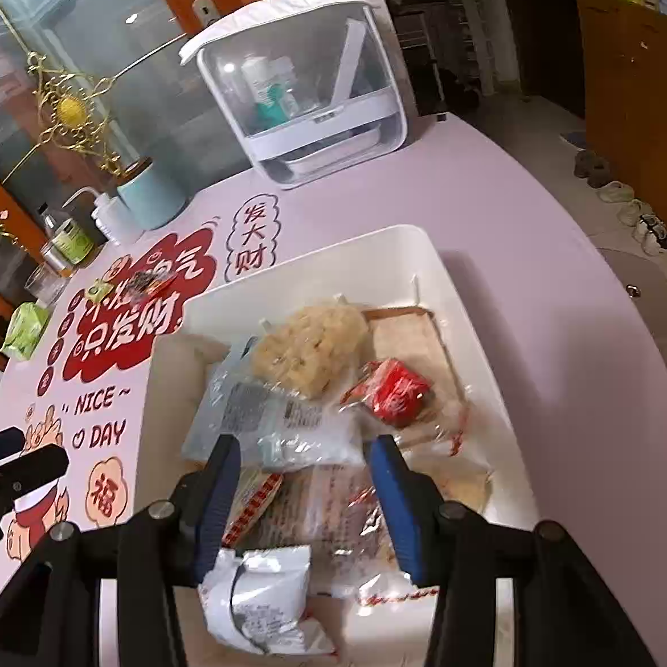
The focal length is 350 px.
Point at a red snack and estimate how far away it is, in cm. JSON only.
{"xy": [393, 393], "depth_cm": 20.9}
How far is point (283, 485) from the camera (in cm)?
22.6
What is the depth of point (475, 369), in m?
0.196
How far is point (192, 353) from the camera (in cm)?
33.2
